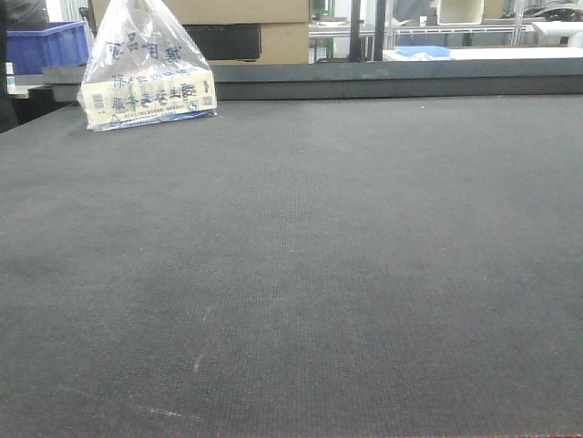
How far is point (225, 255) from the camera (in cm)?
38.4
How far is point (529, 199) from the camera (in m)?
0.485
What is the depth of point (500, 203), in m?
0.476
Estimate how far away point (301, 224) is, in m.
0.441
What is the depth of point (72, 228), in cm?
44.1
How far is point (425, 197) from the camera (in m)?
0.503
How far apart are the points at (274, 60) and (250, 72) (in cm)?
6.9
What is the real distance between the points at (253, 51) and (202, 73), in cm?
21.9
